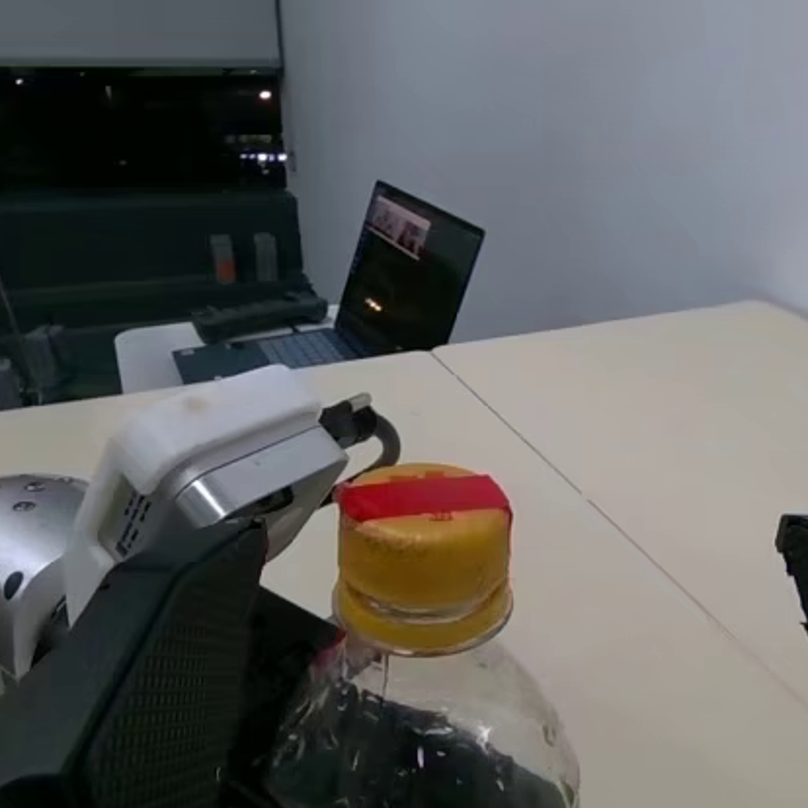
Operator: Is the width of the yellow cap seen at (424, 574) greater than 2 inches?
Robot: no
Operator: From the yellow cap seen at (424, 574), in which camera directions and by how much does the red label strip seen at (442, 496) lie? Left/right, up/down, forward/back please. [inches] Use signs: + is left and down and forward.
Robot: [-0.1, -0.4, 0.3]
